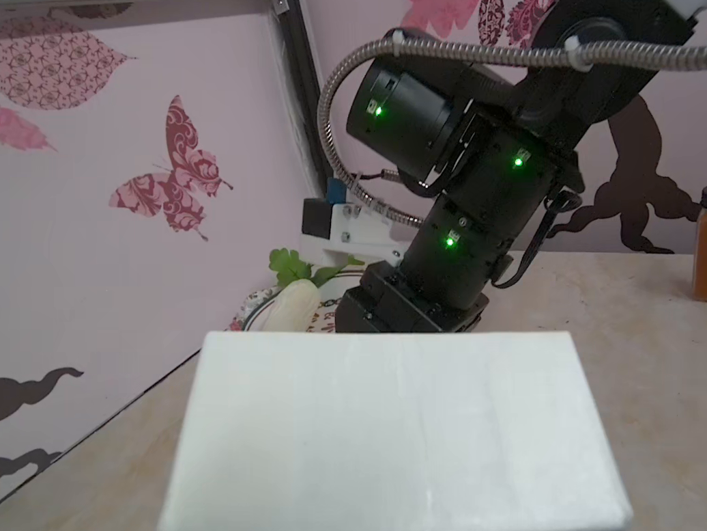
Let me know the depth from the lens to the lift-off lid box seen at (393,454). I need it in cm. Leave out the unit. 6.7
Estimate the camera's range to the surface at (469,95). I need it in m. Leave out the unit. 0.253
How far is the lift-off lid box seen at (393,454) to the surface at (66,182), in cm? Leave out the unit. 57.5
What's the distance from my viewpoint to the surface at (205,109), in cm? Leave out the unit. 66.6
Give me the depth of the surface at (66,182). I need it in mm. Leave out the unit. 532
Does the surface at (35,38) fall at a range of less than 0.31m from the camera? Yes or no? no
